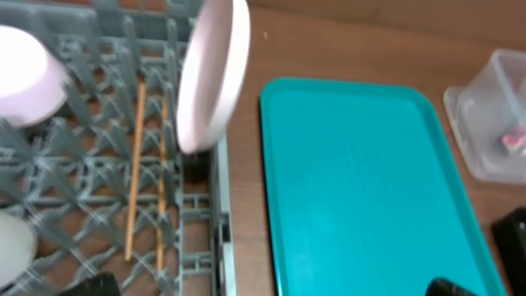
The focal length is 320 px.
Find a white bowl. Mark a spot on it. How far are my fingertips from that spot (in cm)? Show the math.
Where the fingertips would meet: pixel (270, 289), depth ~ 9.5 cm
White bowl: pixel (11, 74), depth ~ 32.4 cm
Ahead = object depth - fingertip depth = 32.4 - 9.5 = 22.9 cm
Right of the fingertips ~ -26.8 cm
Down from the fingertips ~ -13.9 cm
Straight-line distance = sqrt(ahead**2 + right**2 + down**2) = sqrt(22.9**2 + (-26.8)**2 + (-13.9)**2) = 37.9 cm
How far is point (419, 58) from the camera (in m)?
0.626
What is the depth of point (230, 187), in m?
0.420
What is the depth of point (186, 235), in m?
0.370
